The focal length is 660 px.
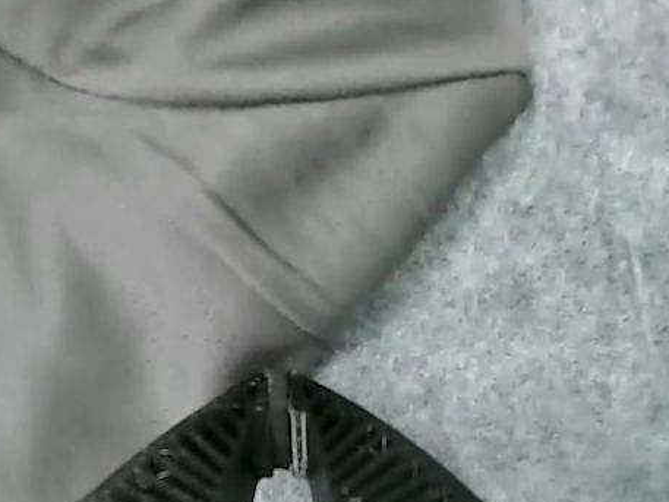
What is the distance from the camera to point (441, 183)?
0.411 feet

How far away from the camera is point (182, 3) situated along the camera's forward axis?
13.5 centimetres

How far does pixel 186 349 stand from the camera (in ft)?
0.455

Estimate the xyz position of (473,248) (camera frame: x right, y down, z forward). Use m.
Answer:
(0.026, -0.001, 0.126)

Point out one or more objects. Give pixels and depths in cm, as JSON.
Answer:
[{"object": "dark shirt", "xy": [85, 158], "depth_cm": 13.9}]

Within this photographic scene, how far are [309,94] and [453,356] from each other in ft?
0.195

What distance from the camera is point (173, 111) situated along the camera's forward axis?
0.452 ft

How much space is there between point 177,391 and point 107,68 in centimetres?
6.8

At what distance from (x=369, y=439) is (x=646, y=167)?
7.1cm

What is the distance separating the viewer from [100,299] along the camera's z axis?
139 millimetres

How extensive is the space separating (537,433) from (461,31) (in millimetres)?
77

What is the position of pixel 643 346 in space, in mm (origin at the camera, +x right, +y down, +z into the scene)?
(57, 18, 125)

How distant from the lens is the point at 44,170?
0.455 feet

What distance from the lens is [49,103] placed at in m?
0.138

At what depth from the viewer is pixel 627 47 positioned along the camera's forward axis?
0.124m
